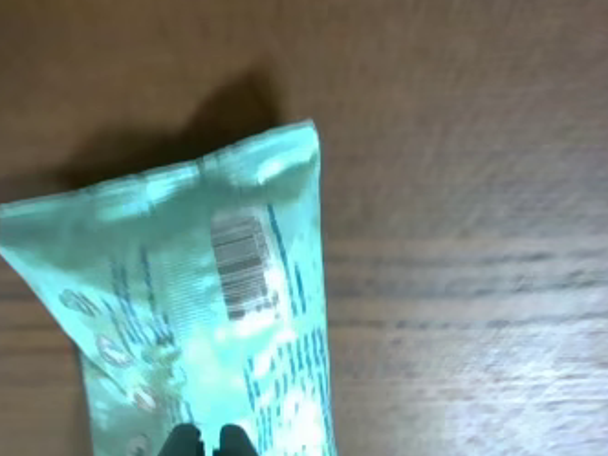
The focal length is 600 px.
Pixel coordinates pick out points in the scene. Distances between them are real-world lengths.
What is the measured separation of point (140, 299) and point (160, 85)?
56mm

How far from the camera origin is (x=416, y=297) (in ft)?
0.59

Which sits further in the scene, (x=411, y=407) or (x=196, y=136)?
(x=411, y=407)

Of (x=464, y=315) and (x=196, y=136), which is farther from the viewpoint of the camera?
(x=464, y=315)

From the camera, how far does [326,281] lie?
175 mm

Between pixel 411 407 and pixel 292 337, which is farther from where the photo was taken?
pixel 411 407

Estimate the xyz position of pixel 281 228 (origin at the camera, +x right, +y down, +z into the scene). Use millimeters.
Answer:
(-6, 0, 148)

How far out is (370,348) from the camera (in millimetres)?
184

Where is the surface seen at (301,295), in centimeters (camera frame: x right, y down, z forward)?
(-0.1, 1.8, 15.7)

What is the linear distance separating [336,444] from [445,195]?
0.09 metres

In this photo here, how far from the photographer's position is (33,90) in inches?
5.84

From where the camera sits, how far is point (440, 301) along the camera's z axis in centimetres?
18.0

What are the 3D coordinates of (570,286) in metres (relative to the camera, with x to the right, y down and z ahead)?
(0.074, 0.017, 0.182)

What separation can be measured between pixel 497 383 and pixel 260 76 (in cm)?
11.7

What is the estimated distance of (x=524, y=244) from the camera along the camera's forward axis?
176mm

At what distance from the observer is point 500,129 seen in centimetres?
16.4

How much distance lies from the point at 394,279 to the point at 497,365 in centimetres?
4.4

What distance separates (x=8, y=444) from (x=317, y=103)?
0.15 metres

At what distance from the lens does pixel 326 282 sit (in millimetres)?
175

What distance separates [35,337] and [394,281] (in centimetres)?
11.0

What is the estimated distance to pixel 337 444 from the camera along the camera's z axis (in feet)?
0.64
